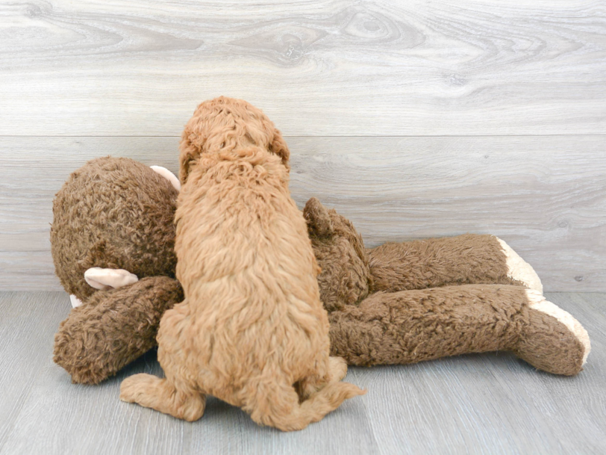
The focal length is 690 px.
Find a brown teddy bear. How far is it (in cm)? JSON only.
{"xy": [349, 285], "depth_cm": 77.2}
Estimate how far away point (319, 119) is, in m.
0.85
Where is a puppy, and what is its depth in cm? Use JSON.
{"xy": [242, 283], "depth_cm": 61.9}
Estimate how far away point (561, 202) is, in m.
0.89
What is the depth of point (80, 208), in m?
0.74
